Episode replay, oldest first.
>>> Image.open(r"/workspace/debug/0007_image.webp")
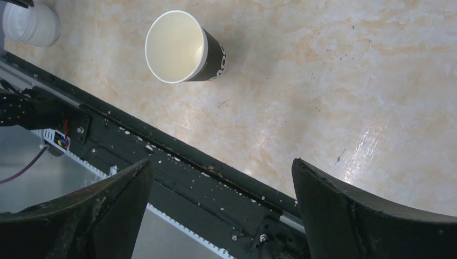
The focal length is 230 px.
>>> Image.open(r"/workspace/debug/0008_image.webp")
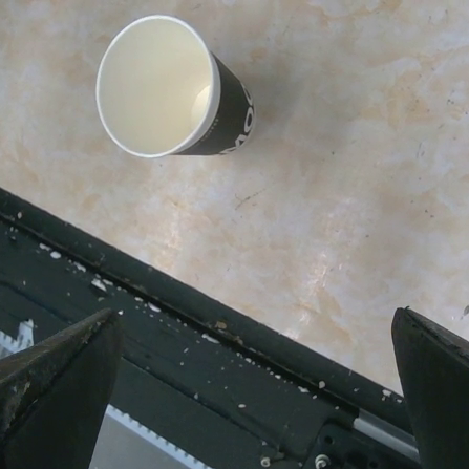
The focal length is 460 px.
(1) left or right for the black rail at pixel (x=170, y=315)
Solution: left
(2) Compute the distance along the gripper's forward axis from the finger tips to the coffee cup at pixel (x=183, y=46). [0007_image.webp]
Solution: roughly 25.0 centimeters
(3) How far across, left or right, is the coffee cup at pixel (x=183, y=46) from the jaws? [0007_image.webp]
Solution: left by 6.5 centimeters
